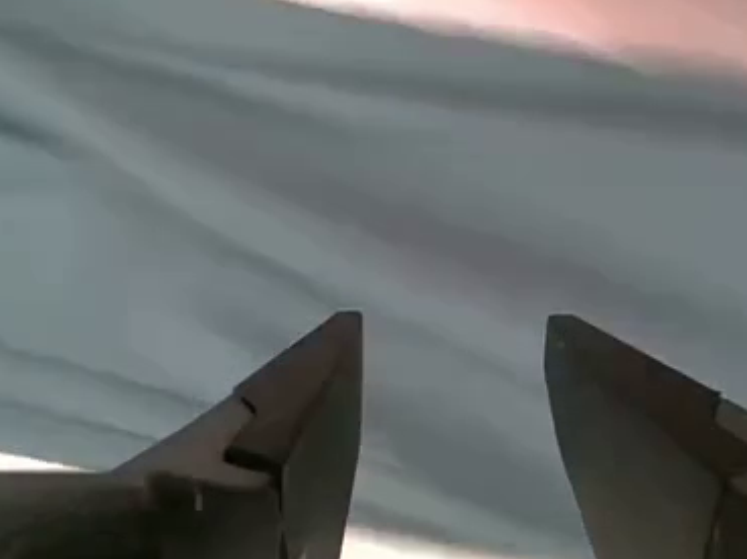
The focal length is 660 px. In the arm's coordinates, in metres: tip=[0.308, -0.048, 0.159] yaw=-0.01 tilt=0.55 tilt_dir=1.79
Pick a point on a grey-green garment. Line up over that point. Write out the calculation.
Grey-green garment: pixel (100, 163)
Where the gripper would land: (471, 343)
Error right in the picture ~ -0.174 m
Error up in the picture ~ 0.083 m
Picture right, in the arm's axes = (cos(yaw), sin(yaw)) = (cos(-0.01), sin(-0.01)) = (1.000, -0.010)
Picture up, in the arm's axes = (-sin(yaw), cos(yaw)) = (0.010, 1.000)
Move = error right * picture right + error up * picture up = -0.174 * (1.000, -0.010) + 0.083 * (0.010, 1.000) = (-0.173, 0.085) m
New position = tip + move = (0.308, -0.048) + (-0.173, 0.085) = (0.135, 0.037) m
Distance to move = sqrt((-0.173)**2 + 0.085**2) = 0.193 m
Lined up to begin with (within 0.02 m)? 0.193 >= 0.02, so no
